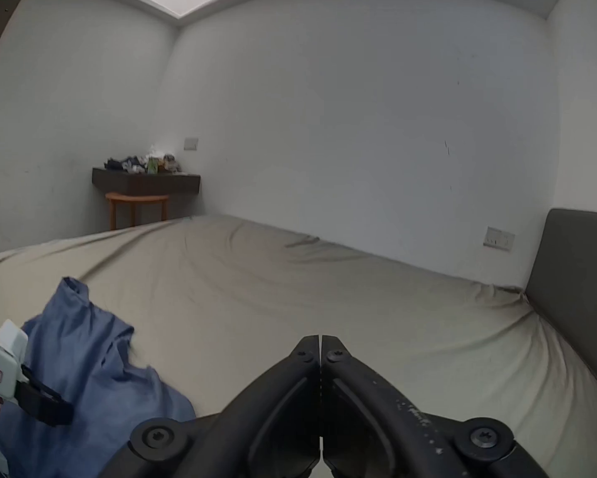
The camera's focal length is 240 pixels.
Q: What's the distance to point 313,323 from the camera position?
A: 0.6 m
Q: For point 175,78 and point 233,61, which is farther from the camera?
A: point 175,78
Q: How much is the distance from point 175,78 to point 386,119?
A: 2.0 m
